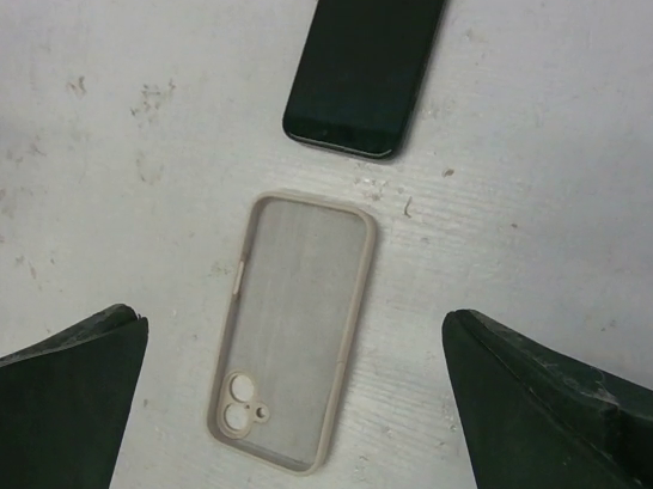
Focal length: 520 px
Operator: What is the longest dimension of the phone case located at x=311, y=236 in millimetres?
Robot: roughly 155 mm
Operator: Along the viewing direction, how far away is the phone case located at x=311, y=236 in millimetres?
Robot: roughly 300 mm
